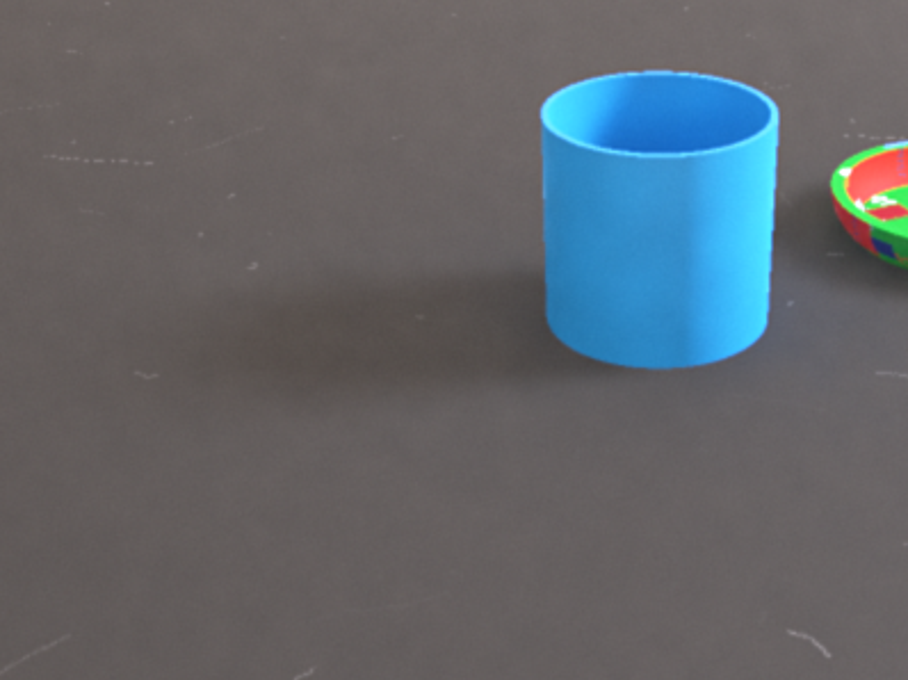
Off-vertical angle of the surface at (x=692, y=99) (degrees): 0 degrees
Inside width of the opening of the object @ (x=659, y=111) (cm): 7.1 centimeters
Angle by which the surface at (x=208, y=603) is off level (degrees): 0 degrees
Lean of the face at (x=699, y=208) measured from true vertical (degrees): 0 degrees
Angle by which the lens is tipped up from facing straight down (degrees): 61 degrees
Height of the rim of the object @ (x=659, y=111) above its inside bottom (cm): 7.1 centimeters
